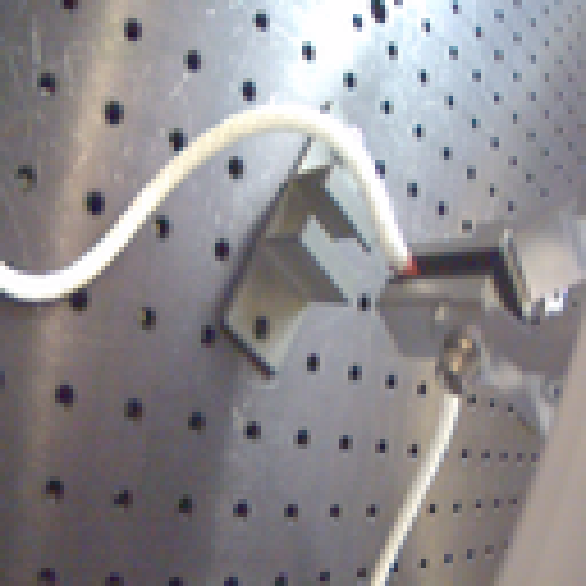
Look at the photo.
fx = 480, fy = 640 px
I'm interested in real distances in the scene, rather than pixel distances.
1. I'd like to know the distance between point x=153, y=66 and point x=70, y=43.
3.0 cm.
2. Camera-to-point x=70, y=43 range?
13.8 cm.
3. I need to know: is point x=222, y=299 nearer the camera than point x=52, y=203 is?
No.
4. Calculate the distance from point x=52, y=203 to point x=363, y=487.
16.2 cm.
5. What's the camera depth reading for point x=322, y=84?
19.9 cm.
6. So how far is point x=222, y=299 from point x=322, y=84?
8.3 cm.
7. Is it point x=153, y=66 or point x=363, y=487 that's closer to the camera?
Point x=153, y=66.
